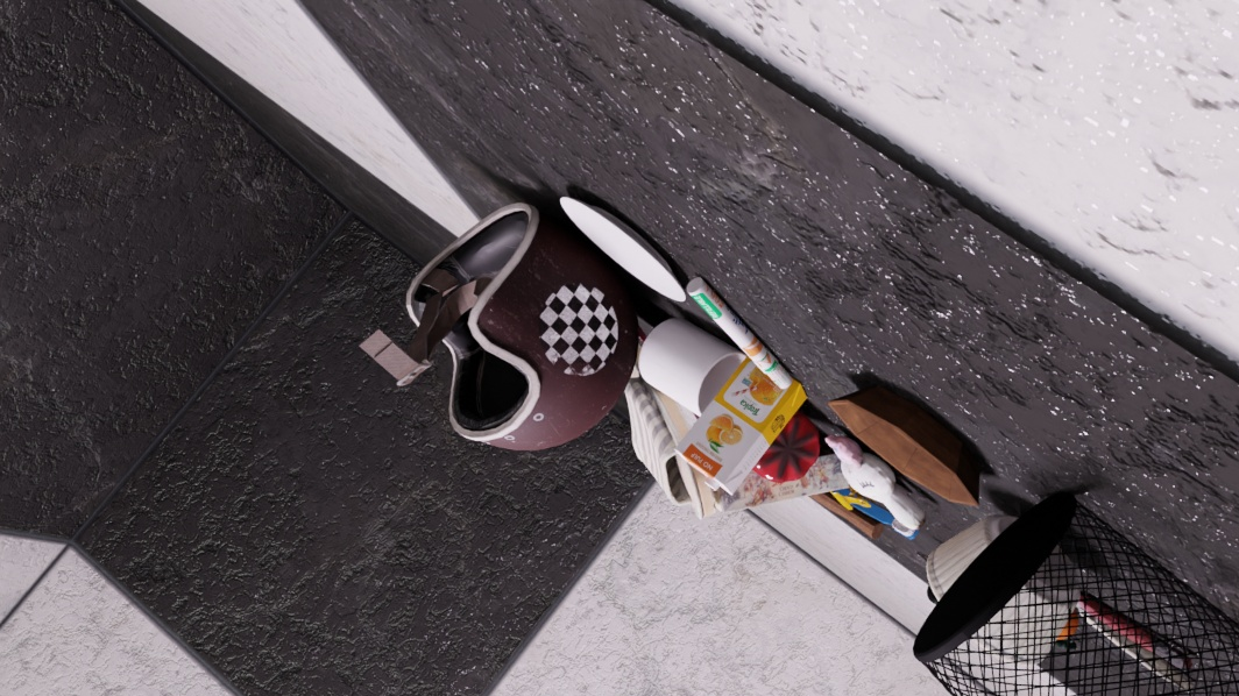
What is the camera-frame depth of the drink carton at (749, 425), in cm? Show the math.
Edge pixels: (794, 380), (712, 486)
Physical span across the view: about 12.3 cm
Apparent span = sqrt((794 - 712)^2 + (486 - 380)^2) = 134 px
Focal length: about 1070 px
Depth = focal length * physical span / apparent span = 1070 * 12.3 / 134 = 98.2 cm
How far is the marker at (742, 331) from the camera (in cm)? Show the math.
Edge pixels: (690, 280), (789, 387)
Physical span across the view: about 12.4 cm
Apparent span = sqrt((789 - 690)^2 + (387 - 280)^2) = 146 px
Depth = focal length * physical span / apparent span = 1070 * 12.4 / 146 = 90.9 cm
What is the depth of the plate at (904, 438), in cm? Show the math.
Edge pixels: (833, 399), (977, 506)
Physical span across the view: about 13.4 cm
Apparent span = sqrt((977 - 833)^2 + (506 - 399)^2) = 179 px
Depth = focal length * physical span / apparent span = 1070 * 13.4 / 179 = 80.1 cm
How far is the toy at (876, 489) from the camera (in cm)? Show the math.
Edge pixels: (826, 437), (923, 525)
Physical span across the view: about 12.6 cm
Apparent span = sqrt((923 - 826)^2 + (525 - 437)^2) = 131 px
Depth = focal length * physical span / apparent span = 1070 * 12.6 / 131 = 102.9 cm
